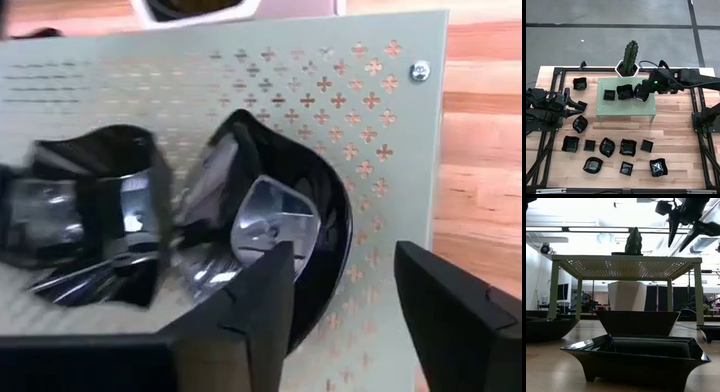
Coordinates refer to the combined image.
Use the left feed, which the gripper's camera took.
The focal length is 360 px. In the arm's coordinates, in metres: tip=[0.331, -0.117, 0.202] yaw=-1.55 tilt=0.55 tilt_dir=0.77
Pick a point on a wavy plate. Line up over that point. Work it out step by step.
Wavy plate: pixel (82, 208)
Going straight down, the gripper lands at: (387, 238)
Gap right in the image ≈ -0.170 m
Gap up in the image ≈ 0.013 m
Image right, in the arm's axes = (cos(yaw), sin(yaw)) = (cos(-1.55), sin(-1.55)) = (0.021, -1.000)
Image up, in the arm's axes = (-sin(yaw), cos(yaw)) = (1.000, 0.021)
Move = gap right × image right + gap up × image up = -0.170 × (0.021, -1.000) + 0.013 × (1.000, 0.021) = (0.009, 0.170) m
Goal = tip + move = (0.331, -0.117) + (0.009, 0.170) = (0.340, 0.053) m
Distance to move = √(0.009² + 0.170²) = 0.170 m
Lined up before the move (within 0.02 m)? 0.170 ≥ 0.02, so no
